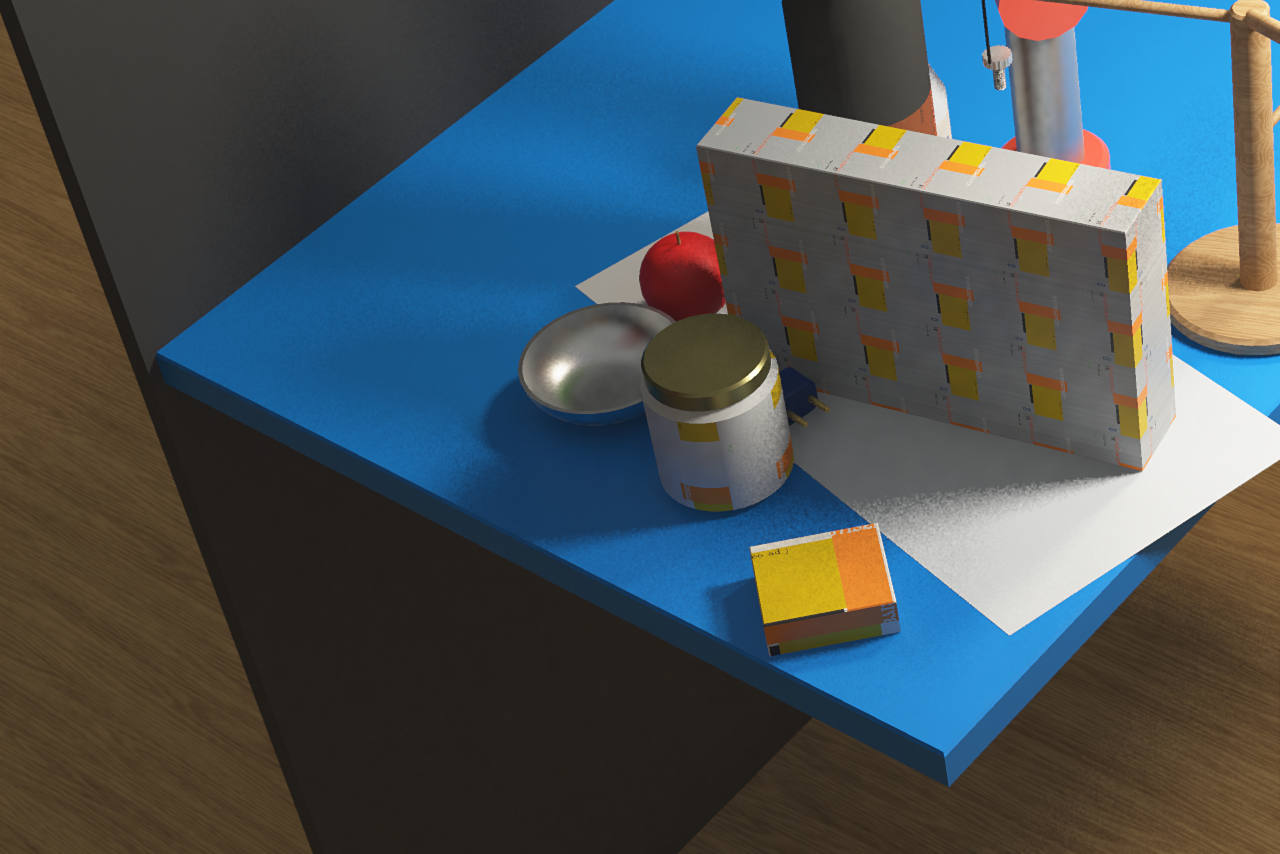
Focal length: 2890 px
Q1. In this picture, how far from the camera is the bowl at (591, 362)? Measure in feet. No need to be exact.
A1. 6 feet

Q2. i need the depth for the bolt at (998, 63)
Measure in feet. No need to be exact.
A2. 6 feet

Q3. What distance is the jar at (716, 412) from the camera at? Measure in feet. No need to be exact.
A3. 6 feet

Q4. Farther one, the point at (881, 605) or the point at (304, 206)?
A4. The point at (304, 206)

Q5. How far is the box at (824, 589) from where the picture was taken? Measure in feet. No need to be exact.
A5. 6 feet

